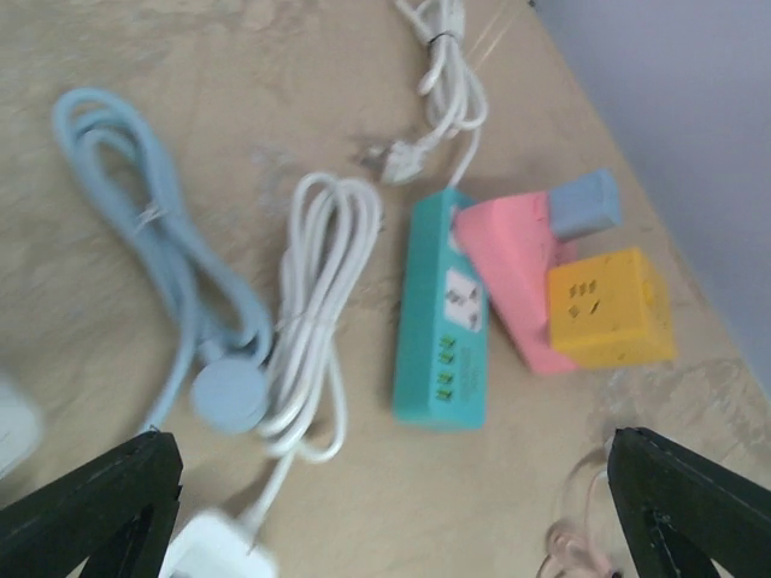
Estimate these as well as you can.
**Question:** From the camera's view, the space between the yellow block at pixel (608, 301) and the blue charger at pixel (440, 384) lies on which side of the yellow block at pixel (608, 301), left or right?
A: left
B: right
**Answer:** A

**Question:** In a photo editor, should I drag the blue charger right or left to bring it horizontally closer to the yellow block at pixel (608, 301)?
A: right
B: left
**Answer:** A

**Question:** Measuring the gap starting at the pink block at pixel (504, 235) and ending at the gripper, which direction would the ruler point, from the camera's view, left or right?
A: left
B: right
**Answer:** A

